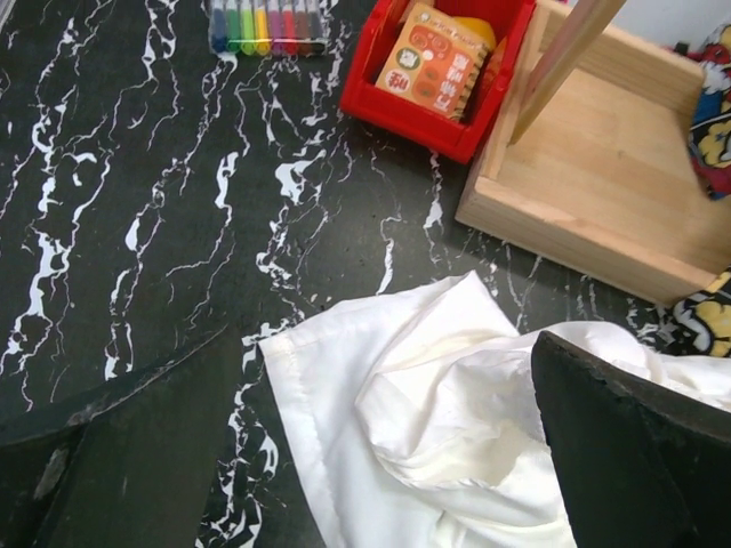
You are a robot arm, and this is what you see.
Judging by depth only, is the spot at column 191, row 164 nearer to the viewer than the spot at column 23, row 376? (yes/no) no
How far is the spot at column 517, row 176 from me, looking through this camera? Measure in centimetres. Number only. 44.4
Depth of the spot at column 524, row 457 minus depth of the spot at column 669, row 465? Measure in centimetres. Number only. 21.9
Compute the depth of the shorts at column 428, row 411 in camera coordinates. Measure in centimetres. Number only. 31.6
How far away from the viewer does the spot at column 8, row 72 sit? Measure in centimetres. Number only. 41.5
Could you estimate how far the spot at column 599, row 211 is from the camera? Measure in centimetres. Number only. 44.5
